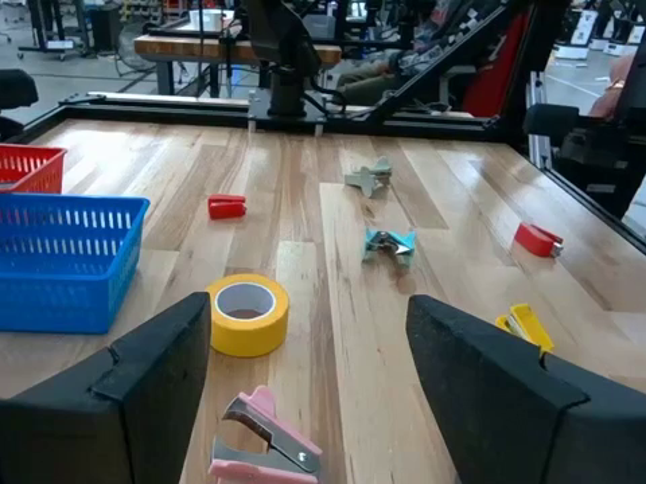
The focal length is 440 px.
Relative to where the gripper currently aims, the pink staple remover lies 0.2cm left and 12.4cm down.
The side offset from the fingertips to the yellow tape roll works out to 2.7cm left.
The left/right gap between the gripper fingers and the blue basket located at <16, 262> measures 23.0cm left.
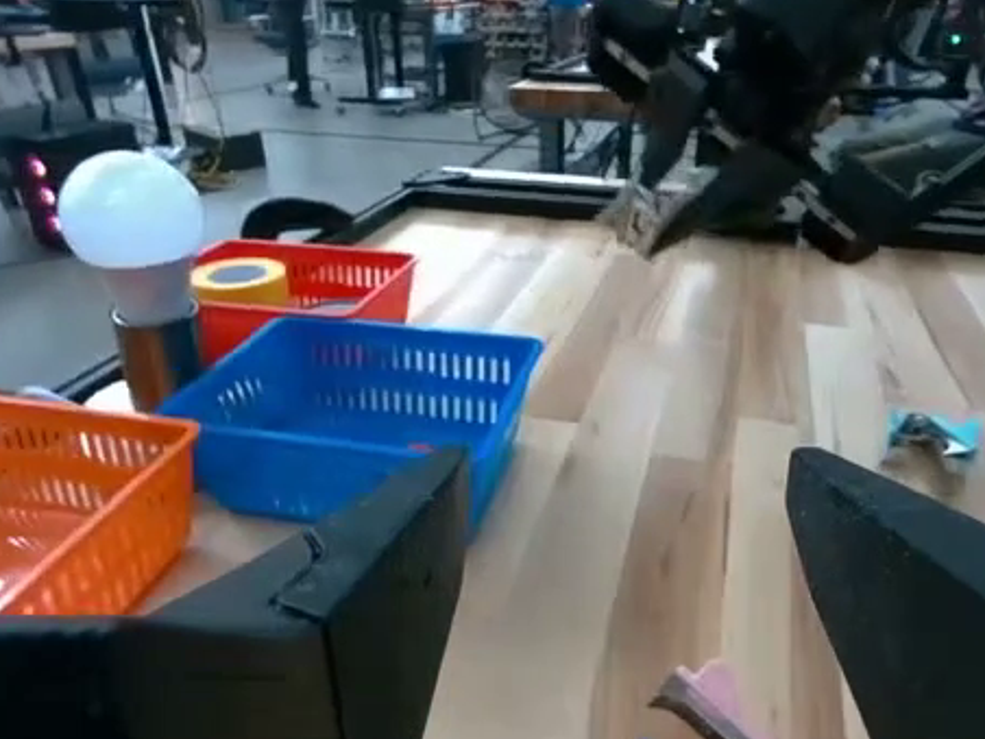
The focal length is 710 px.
Relative to where the gripper currently aims, the orange basket located at <29, 493> lies 26.7cm left and 11.3cm down.
The side offset from the fingertips to the yellow tape roll located at <247, 282> works out to 22.2cm left.
